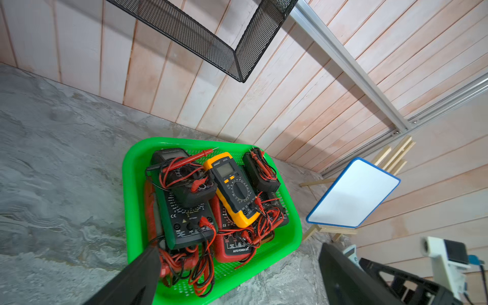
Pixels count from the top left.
Can you confirm whether the yellow-trimmed grey multimeter is narrower than 11 cm?
1. Yes
2. No
-> 1
Going by the picture alone, is the basket at (178, 294) up or down from the yellow-trimmed grey multimeter? Choose one.
1. down
2. up
-> 1
